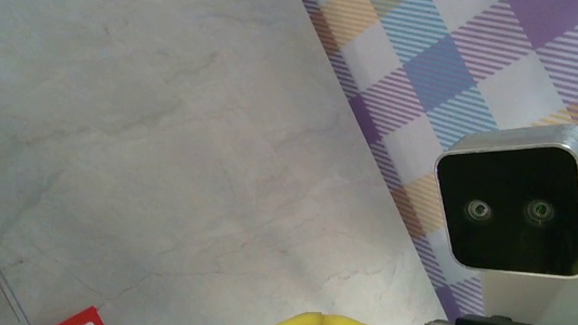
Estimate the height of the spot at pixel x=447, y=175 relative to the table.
24.8 cm.
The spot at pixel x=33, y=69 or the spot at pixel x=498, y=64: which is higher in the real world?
The spot at pixel x=498, y=64.
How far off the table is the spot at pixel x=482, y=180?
25.7 cm.
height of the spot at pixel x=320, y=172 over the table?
0.0 cm.
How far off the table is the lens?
29.6 cm.
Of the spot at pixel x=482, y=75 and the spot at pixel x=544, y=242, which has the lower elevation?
The spot at pixel x=482, y=75.
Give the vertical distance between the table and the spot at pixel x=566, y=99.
25.4 cm.
